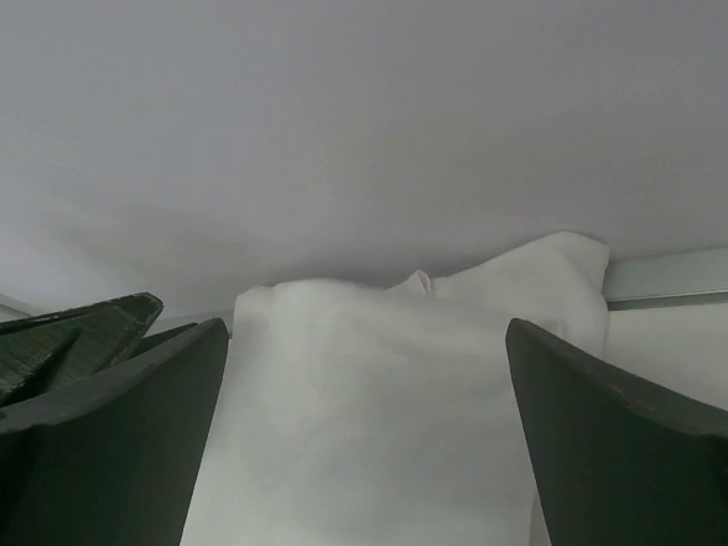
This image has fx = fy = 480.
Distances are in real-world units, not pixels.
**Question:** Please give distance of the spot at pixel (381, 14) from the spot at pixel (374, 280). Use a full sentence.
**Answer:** From the spot at pixel (381, 14) to the spot at pixel (374, 280) it is 192 mm.

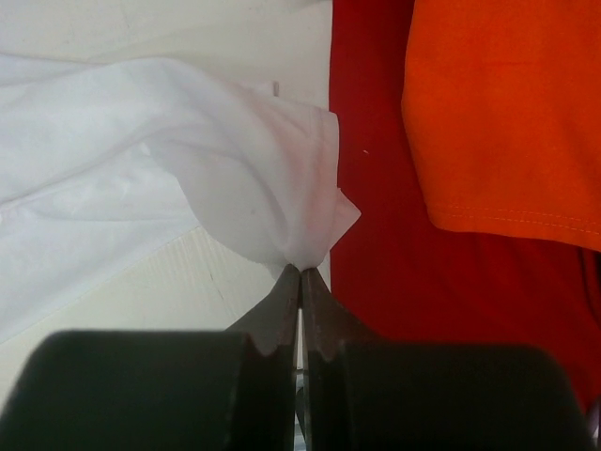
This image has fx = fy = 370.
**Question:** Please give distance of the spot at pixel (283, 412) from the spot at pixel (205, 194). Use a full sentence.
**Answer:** From the spot at pixel (283, 412) to the spot at pixel (205, 194) it is 227 mm.

